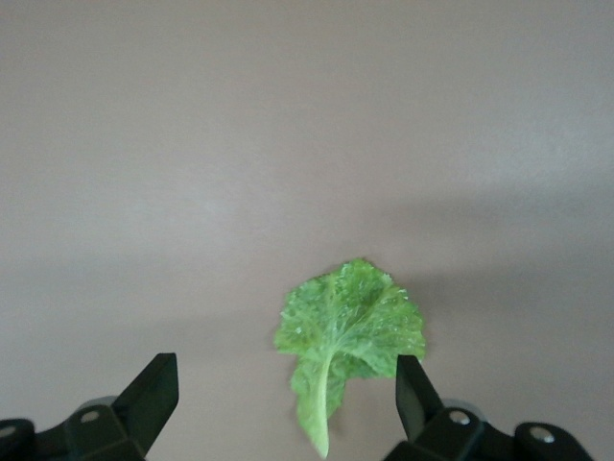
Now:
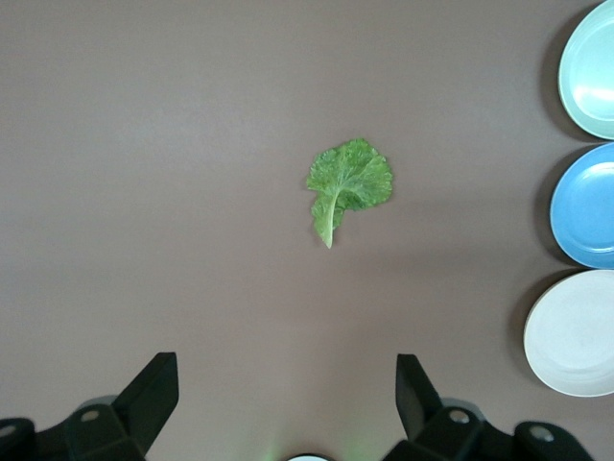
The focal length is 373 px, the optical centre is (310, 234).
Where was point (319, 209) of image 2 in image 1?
[303, 385]
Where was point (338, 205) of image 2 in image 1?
[333, 374]
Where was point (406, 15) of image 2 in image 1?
[414, 50]
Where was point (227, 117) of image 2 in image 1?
[140, 242]
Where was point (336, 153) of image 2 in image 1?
[321, 286]
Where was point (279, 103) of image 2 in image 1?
[219, 212]
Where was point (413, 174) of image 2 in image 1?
[460, 309]
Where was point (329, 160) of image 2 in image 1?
[311, 299]
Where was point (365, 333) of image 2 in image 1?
out of view
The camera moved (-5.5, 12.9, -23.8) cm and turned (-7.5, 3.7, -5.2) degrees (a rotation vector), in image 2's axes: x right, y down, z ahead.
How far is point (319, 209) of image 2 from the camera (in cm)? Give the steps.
Same point in image 1: (303, 385)
Lens distortion: small
Corrected for the turn = (303, 385) rotated by (7.5, -3.7, 5.2) degrees = (269, 329)
Disparity in y = 329 − 209 = 120 px
Pixels from centre = 329 − 234 = 95 px
Depth = (focal length × move down − pixels from centre × move ahead) ÷ disparity = (373 × 12.9 − 95 × (-23.8)) ÷ 120 = (4811.7 − (-2261)) ÷ 120 = 7072.7 ÷ 120 = 58.9 cm
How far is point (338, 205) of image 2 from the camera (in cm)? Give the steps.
Same point in image 1: (333, 374)
Lens distortion: small
Corrected for the turn = (333, 374) rotated by (7.5, -3.7, 5.2) degrees = (298, 321)
Disparity in y = 321 − 205 = 116 px
Pixels from centre = 321 − 234 = 87 px
Depth = (focal length × move down − pixels from centre × move ahead) ÷ disparity = (373 × 12.9 − 87 × (-23.8)) ÷ 116 = (4811.7 − (-2070.6)) ÷ 116 = 6882.3 ÷ 116 = 59.3 cm
